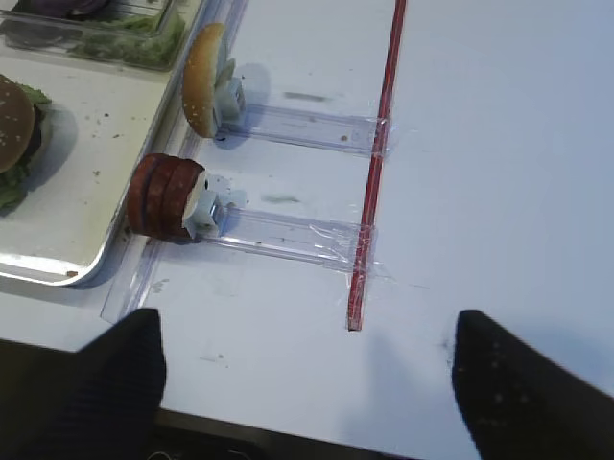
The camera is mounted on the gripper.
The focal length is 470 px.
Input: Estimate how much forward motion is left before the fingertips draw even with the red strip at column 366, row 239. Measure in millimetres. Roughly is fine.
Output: 248
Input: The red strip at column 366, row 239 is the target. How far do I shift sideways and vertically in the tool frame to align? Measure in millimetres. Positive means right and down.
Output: (48, 84)
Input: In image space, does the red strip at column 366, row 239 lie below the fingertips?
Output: no
